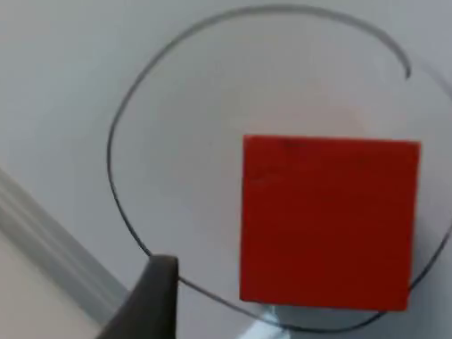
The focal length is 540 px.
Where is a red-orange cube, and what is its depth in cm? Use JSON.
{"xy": [328, 203], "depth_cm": 15.6}
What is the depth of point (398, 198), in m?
0.153
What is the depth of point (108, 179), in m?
0.211
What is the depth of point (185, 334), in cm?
21.6
